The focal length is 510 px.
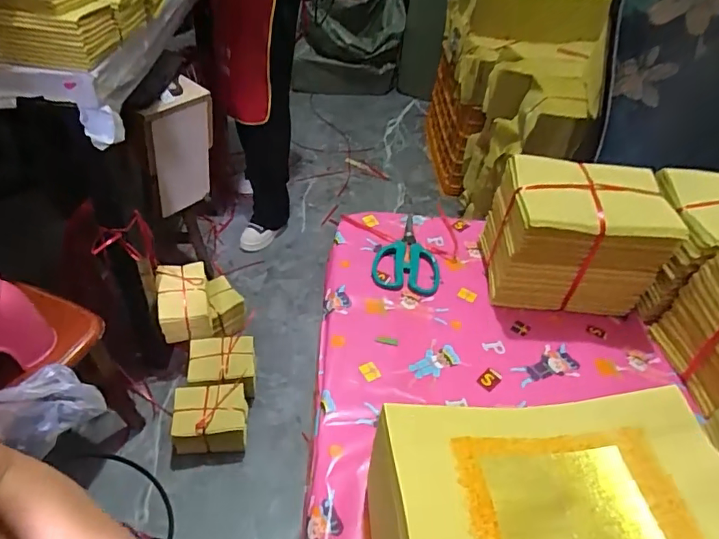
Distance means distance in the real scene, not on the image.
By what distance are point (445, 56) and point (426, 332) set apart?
4.989ft

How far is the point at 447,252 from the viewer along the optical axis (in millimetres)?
669

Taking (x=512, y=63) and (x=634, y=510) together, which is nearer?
(x=634, y=510)

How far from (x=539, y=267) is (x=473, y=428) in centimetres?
25.5

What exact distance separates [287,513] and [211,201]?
114.9 centimetres

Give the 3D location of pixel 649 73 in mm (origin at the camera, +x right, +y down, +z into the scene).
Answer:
(597, -404, 1082)

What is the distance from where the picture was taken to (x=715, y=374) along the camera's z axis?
539 mm

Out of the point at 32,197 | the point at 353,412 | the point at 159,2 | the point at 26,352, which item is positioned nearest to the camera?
the point at 353,412

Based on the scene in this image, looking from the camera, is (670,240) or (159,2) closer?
(670,240)

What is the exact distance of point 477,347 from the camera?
56.6 cm

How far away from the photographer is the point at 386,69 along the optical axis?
239.8cm

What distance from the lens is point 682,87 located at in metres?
1.127

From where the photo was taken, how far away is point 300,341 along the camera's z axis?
1.440 m

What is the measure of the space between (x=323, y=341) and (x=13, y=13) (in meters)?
0.709

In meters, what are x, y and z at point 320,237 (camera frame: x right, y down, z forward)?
(-0.134, -0.109, 1.726)

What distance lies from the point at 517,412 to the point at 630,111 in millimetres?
1042

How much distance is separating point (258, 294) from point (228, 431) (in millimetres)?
492

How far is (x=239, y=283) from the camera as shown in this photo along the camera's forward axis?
1.595 m

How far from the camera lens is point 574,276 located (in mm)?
573

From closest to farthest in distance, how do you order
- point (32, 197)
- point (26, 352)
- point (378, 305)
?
point (378, 305), point (26, 352), point (32, 197)

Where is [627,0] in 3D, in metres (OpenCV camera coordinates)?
(0.528, -0.532, 1.037)

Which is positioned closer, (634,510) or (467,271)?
(634,510)

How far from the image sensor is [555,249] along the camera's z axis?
54.3 cm
